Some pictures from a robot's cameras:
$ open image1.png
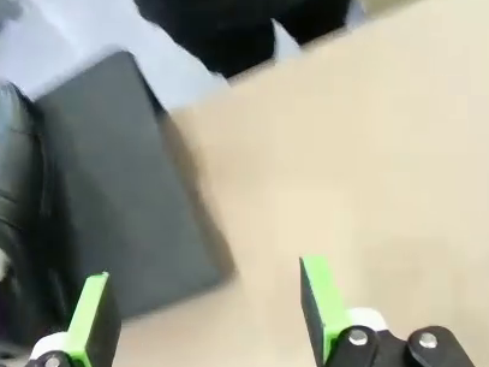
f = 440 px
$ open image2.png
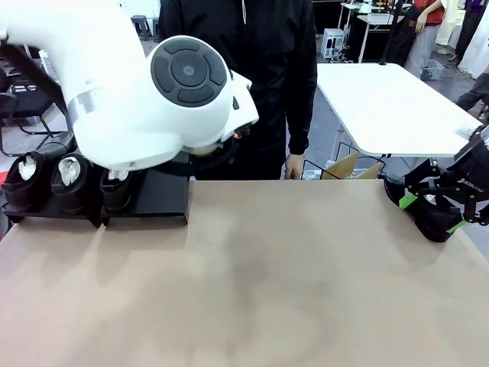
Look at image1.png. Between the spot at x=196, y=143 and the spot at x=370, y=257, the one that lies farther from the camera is the spot at x=196, y=143.
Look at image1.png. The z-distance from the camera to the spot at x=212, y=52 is 70.7 cm.
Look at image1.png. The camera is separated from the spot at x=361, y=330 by 10.3 cm.
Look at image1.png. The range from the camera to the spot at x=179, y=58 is 171.7 cm.
